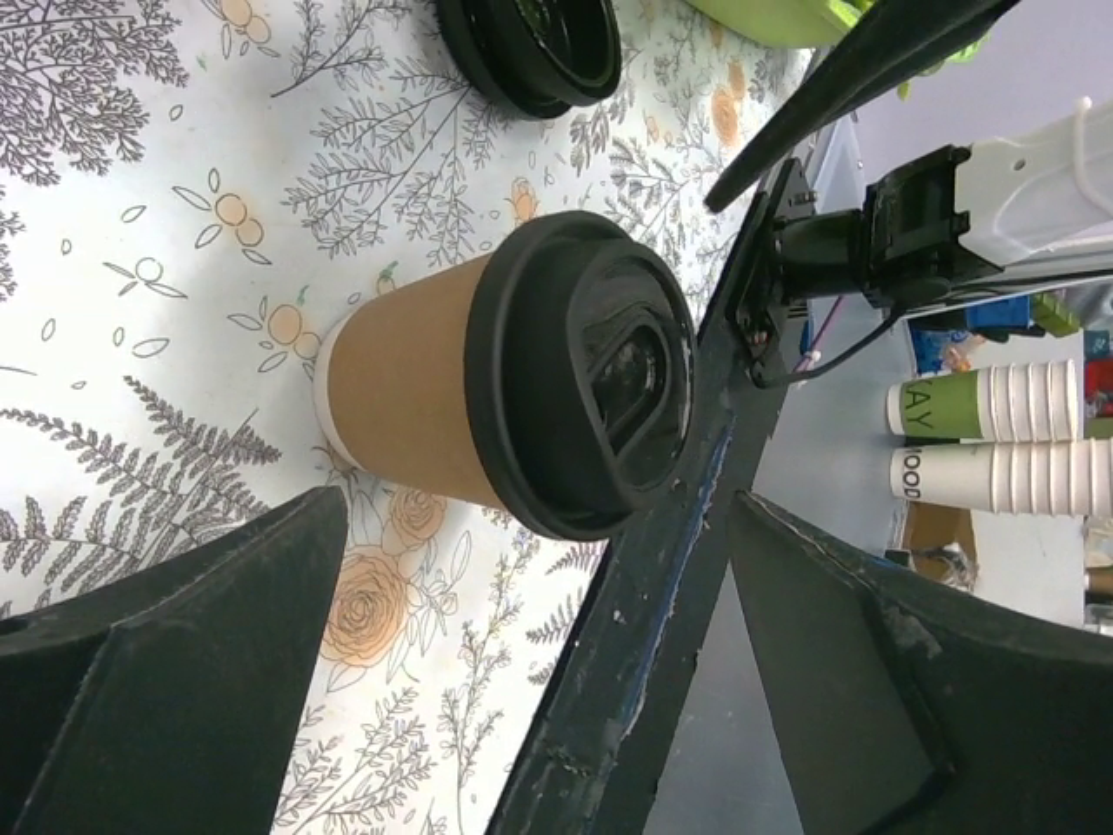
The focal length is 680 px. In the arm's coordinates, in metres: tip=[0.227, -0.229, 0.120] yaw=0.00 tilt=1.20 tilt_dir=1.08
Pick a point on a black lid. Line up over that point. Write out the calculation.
Black lid: pixel (578, 352)
Where the gripper would land: (284, 497)
Gap right in the image ≈ 0.006 m
Gap up in the image ≈ 0.034 m
Image right, in the arm's axes = (cos(yaw), sin(yaw)) = (cos(0.00), sin(0.00)) = (1.000, 0.000)
Image up, in the arm's axes = (-sin(yaw), cos(yaw)) = (0.000, 1.000)
Move = gap right × image right + gap up × image up = 0.006 × (1.000, 0.000) + 0.034 × (0.000, 1.000) = (0.006, 0.034) m
Goal = tip + move = (0.227, -0.229) + (0.006, 0.034) = (0.233, -0.195) m
Length of the move = √(0.006² + 0.034²) = 0.035 m
Lined up already (within 0.02 m)? 0.035 ≥ 0.02, so no
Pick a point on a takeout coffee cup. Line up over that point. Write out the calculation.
Takeout coffee cup: pixel (519, 381)
Where the gripper would land: (284, 497)
Gap right in the image ≈ 0.000 m
Gap up in the image ≈ 0.028 m
Image right, in the arm's axes = (cos(yaw), sin(yaw)) = (cos(0.00), sin(0.00)) = (1.000, 0.000)
Image up, in the arm's axes = (-sin(yaw), cos(yaw)) = (0.000, 1.000)
Move = gap right × image right + gap up × image up = 0.000 × (1.000, 0.000) + 0.028 × (0.000, 1.000) = (0.000, 0.028) m
Goal = tip + move = (0.227, -0.229) + (0.000, 0.028) = (0.227, -0.201) m
Length of the move = √(0.000² + 0.028²) = 0.028 m
Lined up already (within 0.02 m)? 0.028 ≥ 0.02, so no
